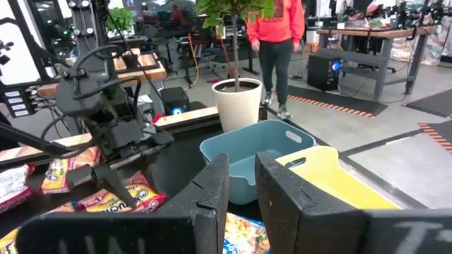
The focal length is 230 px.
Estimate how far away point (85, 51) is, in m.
0.442
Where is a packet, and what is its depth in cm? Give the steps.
Position in the image: (54, 185)
Edge pixels: (43, 193), (89, 147)
Span in pixels = sqrt((89 - 43)**2 + (193 - 147)**2) = 65 px
True span ~ 13.3 cm
Distance = focal length * true span / span in pixels = 230 * 13.3 / 65 = 47.1 cm
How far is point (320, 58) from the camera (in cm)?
326.3
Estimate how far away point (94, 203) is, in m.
0.387
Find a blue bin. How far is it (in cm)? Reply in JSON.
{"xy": [270, 137], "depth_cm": 53.6}
